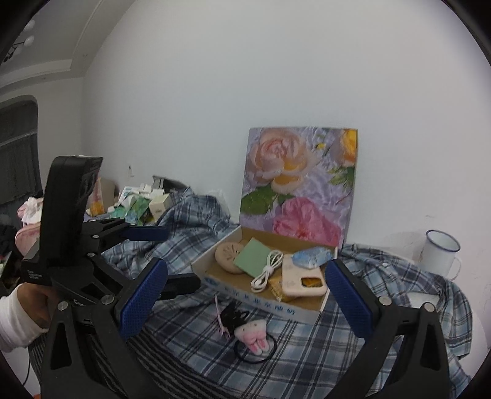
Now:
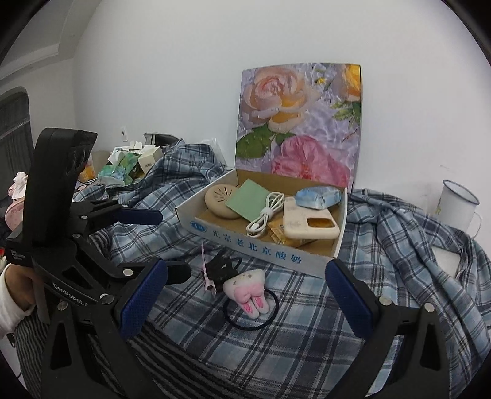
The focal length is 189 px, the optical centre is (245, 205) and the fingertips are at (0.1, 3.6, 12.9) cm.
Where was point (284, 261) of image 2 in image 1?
[281, 312]
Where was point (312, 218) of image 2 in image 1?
[305, 277]
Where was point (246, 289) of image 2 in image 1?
[253, 334]
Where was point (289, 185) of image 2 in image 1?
[288, 244]
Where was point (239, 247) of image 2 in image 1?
[245, 300]
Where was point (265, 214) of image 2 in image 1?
[266, 271]
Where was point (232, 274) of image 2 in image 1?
[241, 322]
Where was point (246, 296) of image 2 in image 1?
[253, 339]
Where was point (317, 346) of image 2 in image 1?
[305, 375]
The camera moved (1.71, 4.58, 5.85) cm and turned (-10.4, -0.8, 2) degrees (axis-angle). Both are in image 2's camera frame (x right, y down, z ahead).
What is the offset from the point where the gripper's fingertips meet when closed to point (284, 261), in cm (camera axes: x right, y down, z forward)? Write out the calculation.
Match in image 1: (281, 312)
Lens distortion: too large to triangulate
Estimated depth ≈ 21.4 cm
Right of the camera ≈ 4.6 cm
Down from the camera ≈ 6.6 cm
Offset = (right, down, depth) - fingertips = (4.6, 6.6, 21.4) - (0.1, 3.6, 12.9) = (4.5, 3.0, 8.5) cm
Would the fingertips close on that exact spot? no
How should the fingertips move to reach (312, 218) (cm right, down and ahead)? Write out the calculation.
Match in image 1: (305, 277)
Lens distortion: too large to triangulate
Estimated depth ≈ 24.5 cm
Right of the camera ≈ 9.2 cm
Down from the camera ≈ 1.8 cm
Offset = (right, down, depth) - fingertips = (9.2, 1.8, 24.5) - (0.1, 3.6, 12.9) = (9.1, -1.8, 11.6) cm
Would the fingertips close on that exact spot? no
